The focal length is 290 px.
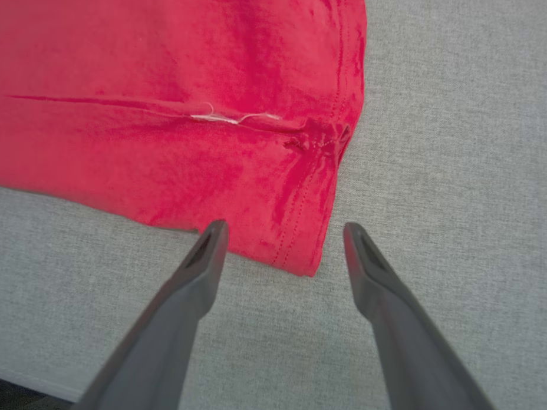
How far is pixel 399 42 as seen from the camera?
191 millimetres

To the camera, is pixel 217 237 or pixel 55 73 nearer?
pixel 217 237

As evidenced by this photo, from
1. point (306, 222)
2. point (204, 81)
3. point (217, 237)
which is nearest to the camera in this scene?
point (217, 237)

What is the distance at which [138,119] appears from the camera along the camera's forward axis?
0.174m

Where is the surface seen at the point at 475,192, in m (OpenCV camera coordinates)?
(0.118, -0.007, 0.168)

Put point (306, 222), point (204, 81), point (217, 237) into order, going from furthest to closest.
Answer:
1. point (204, 81)
2. point (306, 222)
3. point (217, 237)

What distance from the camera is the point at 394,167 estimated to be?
17.2cm

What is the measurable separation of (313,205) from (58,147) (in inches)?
6.40

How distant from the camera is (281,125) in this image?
0.535 ft

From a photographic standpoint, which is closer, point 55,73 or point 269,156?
point 269,156

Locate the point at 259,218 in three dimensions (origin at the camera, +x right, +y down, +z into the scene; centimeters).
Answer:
(-0.8, 0.7, 15.5)

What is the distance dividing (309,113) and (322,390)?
0.154 metres

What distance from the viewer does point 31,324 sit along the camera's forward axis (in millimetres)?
173

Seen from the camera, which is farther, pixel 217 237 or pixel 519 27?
pixel 519 27

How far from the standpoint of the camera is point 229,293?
166 mm

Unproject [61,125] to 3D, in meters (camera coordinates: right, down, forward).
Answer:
(-0.135, -0.051, 0.181)

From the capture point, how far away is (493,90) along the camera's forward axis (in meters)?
0.182

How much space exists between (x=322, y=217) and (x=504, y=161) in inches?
4.68

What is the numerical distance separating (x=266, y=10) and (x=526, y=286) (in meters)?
0.223

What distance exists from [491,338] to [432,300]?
0.122 ft

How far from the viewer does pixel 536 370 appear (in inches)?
5.92

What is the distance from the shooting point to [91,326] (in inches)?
6.69

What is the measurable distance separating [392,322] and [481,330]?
125mm
